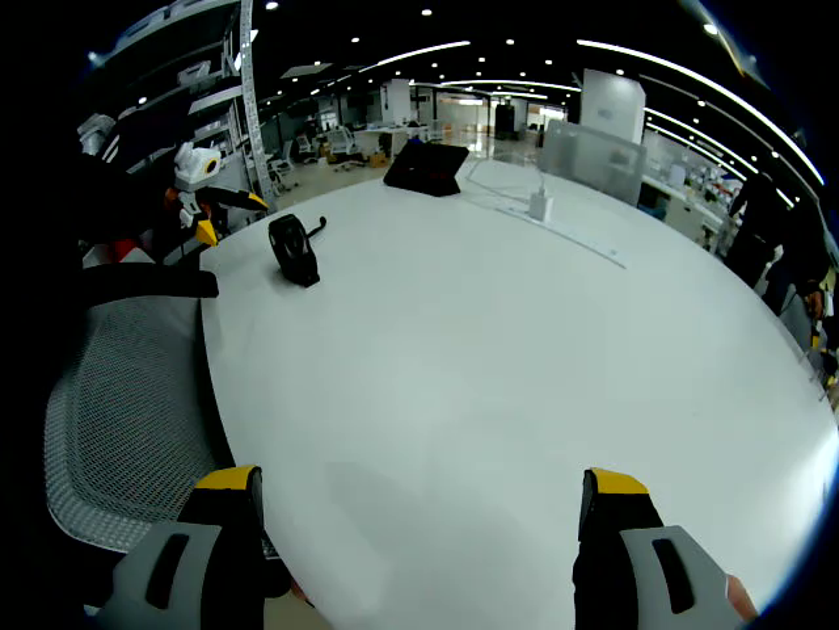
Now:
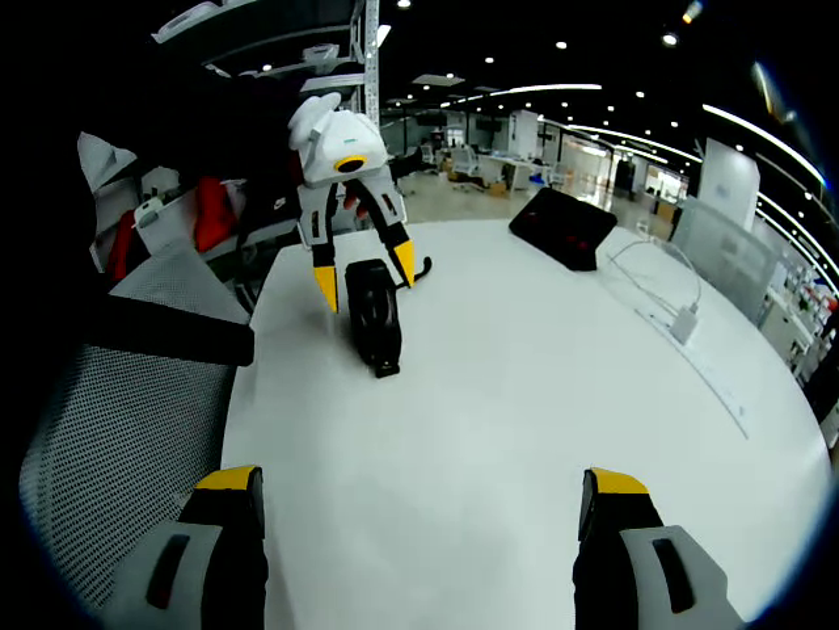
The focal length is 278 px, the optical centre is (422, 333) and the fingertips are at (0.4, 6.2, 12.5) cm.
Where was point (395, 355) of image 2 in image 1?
[314, 270]
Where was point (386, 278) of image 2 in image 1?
[297, 222]
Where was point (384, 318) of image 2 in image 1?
[302, 246]
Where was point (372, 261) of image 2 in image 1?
[286, 216]
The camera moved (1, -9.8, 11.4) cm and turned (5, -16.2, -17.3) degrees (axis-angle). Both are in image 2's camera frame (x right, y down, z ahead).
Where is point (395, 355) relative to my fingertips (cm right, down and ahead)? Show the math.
In image 1: (314, 270)
Lens distortion: too large to triangulate
Depth ≈ 26.2 cm
Right of the camera = (x - centre x) * depth / focal length = (395 - 422) * 26.2 / 278 = -2.5 cm
Down from the camera = (y - centre y) * depth / focal length = (355 - 333) * 26.2 / 278 = 2.1 cm
Offset = (right, down, depth) - fingertips = (-2.5, 2.1, 26.2) - (0.4, 6.2, 12.5) = (-2.9, -4.1, 13.7) cm
Would closing now pinch that exact spot? no
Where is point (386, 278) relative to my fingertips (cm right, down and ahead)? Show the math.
In image 1: (297, 222)
Lens distortion: too large to triangulate
Depth ≈ 26.5 cm
Right of the camera = (x - centre x) * depth / focal length = (386 - 422) * 26.5 / 278 = -3.4 cm
Down from the camera = (y - centre y) * depth / focal length = (278 - 333) * 26.5 / 278 = -5.2 cm
Offset = (right, down, depth) - fingertips = (-3.4, -5.2, 26.5) - (0.4, 6.2, 12.5) = (-3.8, -11.4, 14.0) cm
Would closing now pinch that exact spot? no
